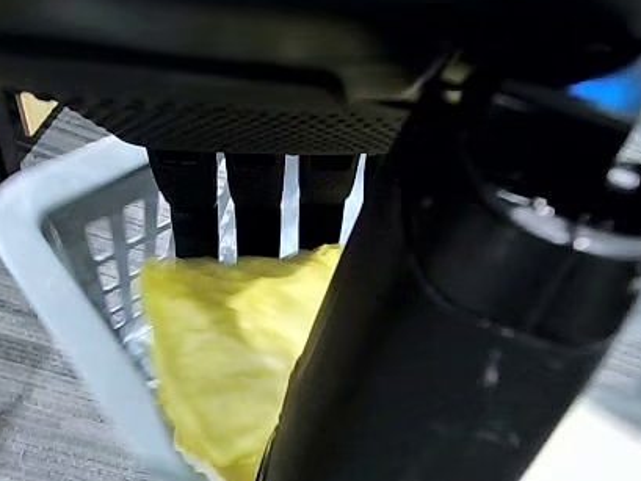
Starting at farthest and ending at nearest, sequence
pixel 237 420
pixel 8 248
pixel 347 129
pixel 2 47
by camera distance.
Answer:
pixel 8 248
pixel 237 420
pixel 347 129
pixel 2 47

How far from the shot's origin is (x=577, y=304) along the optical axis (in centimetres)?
5.0

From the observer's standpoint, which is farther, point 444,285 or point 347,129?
point 347,129

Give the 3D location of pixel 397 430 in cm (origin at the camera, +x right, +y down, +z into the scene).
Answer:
(1.0, 2.6, 6.3)

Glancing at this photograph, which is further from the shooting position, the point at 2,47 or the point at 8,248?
the point at 8,248

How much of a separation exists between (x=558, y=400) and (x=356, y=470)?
1.15 inches

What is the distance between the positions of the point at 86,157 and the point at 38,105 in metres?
0.710

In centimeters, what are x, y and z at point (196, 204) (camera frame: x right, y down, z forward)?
(-3.4, -1.0, 13.0)

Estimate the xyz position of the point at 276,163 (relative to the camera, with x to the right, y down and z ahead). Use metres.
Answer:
(-0.012, -0.020, 0.130)

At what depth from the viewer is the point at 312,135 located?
0.083 meters

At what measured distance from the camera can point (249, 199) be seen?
0.439 feet

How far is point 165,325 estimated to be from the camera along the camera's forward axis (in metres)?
0.116

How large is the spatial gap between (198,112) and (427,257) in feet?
0.133

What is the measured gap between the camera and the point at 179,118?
72 mm

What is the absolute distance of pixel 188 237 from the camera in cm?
13.7

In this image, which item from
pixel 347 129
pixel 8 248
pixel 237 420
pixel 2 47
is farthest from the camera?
pixel 8 248

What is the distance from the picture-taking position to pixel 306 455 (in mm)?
72

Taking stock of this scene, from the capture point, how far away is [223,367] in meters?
0.112

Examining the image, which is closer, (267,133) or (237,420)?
(267,133)

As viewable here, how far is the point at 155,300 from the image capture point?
11.8 centimetres

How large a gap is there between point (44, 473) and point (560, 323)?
2.302 feet

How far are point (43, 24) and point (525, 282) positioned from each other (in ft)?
0.180

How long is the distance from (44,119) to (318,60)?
3.017 ft
